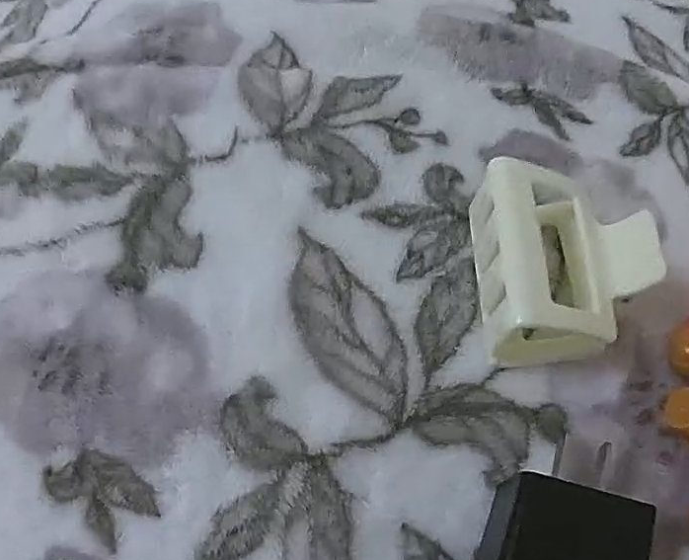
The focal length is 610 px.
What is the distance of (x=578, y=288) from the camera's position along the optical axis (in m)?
0.157

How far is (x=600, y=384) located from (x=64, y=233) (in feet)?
0.555

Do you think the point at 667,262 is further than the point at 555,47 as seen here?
No

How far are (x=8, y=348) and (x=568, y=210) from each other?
6.61 inches

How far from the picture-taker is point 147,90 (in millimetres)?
203

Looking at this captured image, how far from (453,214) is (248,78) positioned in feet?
0.284

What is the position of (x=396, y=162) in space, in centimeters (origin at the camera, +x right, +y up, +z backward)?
(1.6, 3.8, -19.3)

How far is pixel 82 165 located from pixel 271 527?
13.2 cm

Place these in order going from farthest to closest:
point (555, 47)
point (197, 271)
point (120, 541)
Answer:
point (555, 47), point (197, 271), point (120, 541)

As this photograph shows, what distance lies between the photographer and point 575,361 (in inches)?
6.57

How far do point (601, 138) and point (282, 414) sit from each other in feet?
0.488

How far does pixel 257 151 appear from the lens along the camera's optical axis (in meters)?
0.192

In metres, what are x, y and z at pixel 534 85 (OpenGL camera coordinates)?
(0.069, 0.075, -0.212)

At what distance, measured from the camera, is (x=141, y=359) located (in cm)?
16.1

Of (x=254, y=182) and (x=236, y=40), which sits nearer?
(x=254, y=182)

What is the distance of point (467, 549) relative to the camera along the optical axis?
14.3 cm

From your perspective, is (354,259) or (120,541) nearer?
(120,541)

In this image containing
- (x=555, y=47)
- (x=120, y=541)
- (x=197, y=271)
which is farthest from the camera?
(x=555, y=47)

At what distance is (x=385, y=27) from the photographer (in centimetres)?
21.8

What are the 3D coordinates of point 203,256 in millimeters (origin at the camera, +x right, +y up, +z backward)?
(-41, 8, -175)

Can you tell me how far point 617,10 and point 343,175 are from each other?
0.540ft

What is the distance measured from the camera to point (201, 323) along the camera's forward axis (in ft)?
0.546

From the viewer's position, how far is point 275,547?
5.55 inches
